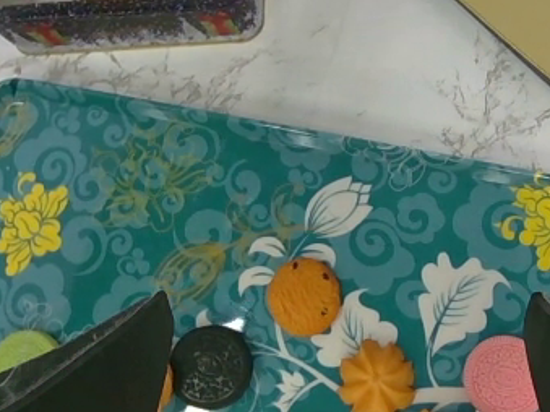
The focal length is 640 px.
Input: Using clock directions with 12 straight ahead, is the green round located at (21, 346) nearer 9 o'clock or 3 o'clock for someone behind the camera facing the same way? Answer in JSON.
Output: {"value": "9 o'clock"}
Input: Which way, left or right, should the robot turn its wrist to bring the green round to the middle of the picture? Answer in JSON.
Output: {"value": "left"}
